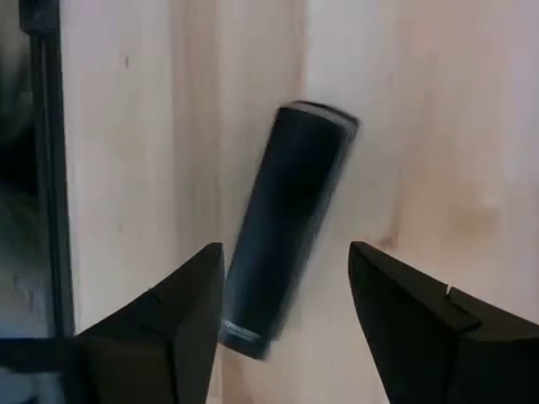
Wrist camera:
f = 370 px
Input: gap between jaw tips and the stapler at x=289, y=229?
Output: about 6.7 centimeters
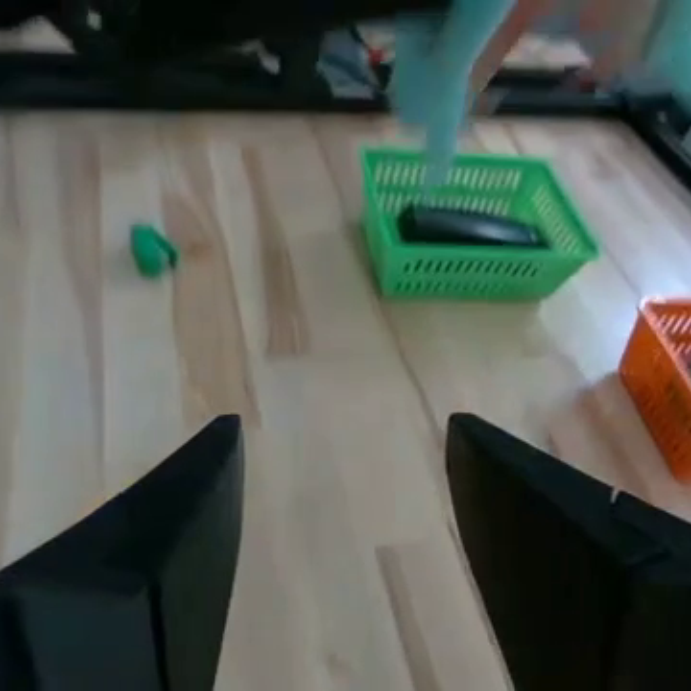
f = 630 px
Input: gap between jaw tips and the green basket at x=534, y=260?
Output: about 33.9 centimeters
